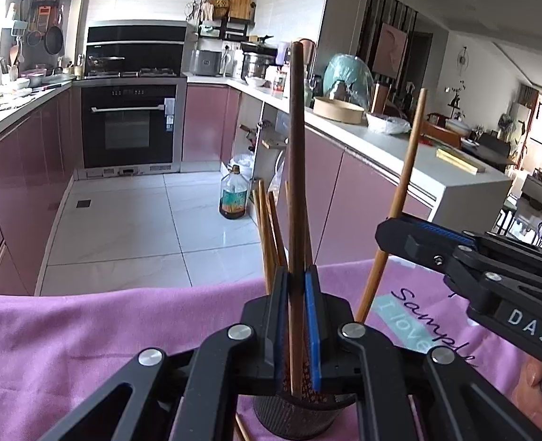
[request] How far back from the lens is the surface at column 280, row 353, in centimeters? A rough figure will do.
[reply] It's roughly 8cm from the lens.
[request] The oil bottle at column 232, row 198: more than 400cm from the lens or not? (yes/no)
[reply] No
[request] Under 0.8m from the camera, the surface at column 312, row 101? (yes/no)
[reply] No
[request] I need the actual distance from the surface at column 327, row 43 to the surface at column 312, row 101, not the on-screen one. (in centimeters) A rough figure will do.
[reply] Approximately 53cm.
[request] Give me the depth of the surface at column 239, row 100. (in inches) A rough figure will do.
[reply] That's 74in.
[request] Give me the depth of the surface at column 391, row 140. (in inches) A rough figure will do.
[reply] 36in from the camera.
